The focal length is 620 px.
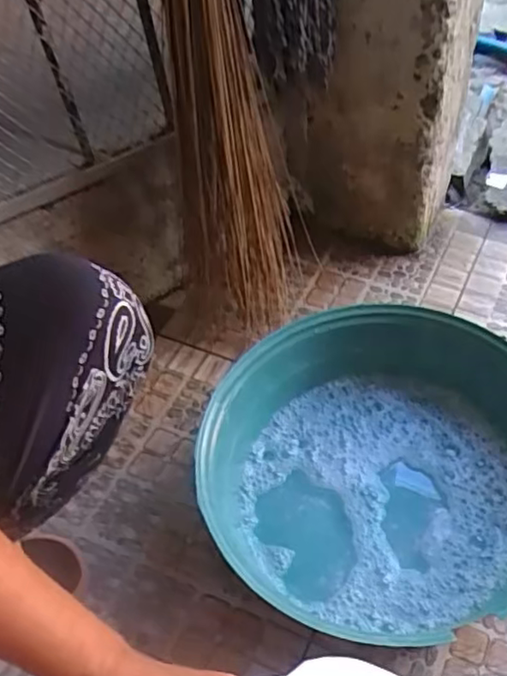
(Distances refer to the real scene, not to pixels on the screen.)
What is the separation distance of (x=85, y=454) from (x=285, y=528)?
0.915 feet

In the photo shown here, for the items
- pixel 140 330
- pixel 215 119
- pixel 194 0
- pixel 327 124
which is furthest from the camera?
pixel 327 124

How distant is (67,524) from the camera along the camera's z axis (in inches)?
27.16

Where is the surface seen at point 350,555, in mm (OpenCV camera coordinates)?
(101, 226, 614)

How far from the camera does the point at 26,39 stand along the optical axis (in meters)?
0.630

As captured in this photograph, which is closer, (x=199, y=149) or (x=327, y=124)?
(x=199, y=149)

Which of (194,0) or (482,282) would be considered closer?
(194,0)

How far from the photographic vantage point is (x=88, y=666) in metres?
0.344

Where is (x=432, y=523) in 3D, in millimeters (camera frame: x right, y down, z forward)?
(189, 195, 616)

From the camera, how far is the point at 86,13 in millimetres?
639

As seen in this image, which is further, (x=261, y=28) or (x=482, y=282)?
(x=482, y=282)

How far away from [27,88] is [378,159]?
1.337 feet

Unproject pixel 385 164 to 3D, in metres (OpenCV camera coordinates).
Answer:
(0.174, -0.220, 0.813)

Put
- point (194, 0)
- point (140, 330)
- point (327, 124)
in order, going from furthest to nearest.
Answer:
point (327, 124), point (194, 0), point (140, 330)

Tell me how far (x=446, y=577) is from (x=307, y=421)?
23.3 centimetres

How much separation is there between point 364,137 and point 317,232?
17.8 centimetres

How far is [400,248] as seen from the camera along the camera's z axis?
90.2 cm

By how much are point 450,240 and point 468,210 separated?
0.075m

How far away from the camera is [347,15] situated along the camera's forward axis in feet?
2.247

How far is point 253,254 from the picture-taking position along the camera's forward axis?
0.756 metres

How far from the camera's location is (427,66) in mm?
684

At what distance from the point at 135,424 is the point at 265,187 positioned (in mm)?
320

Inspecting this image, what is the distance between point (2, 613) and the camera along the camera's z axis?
347 millimetres
